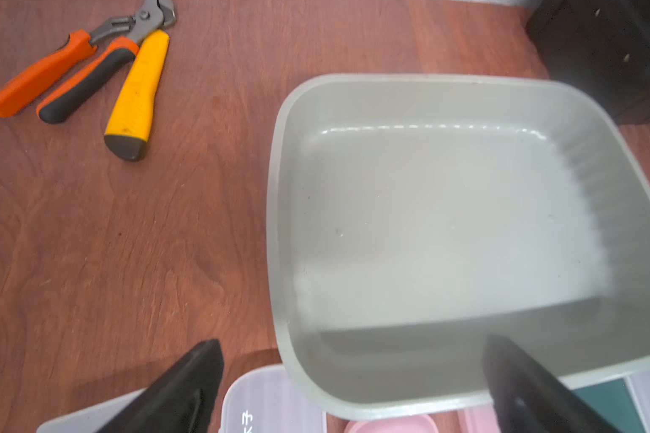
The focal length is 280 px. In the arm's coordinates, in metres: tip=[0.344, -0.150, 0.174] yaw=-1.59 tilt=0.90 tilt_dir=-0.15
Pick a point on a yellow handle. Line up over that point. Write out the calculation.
Yellow handle: pixel (132, 114)
Spot straight below the gripper: (327, 332)
Offset right in the image ~ -0.195 m
Offset up in the image ~ 0.179 m
Image right, in the arm's axes = (cos(yaw), sin(yaw)) = (cos(-1.59), sin(-1.59)) = (-0.019, -1.000)
Image up, in the arm's axes = (-sin(yaw), cos(yaw)) = (1.000, -0.019)
Move = offset right * image right + offset up * image up = -0.195 * (-0.019, -1.000) + 0.179 * (1.000, -0.019) = (0.183, 0.192) m
Target = tip + move = (0.344, -0.150) + (0.183, 0.192) = (0.527, 0.042) m
Distance to move = sqrt(0.183**2 + 0.192**2) = 0.265 m
Lined up before the move (within 0.02 m)? 0.265 >= 0.02, so no
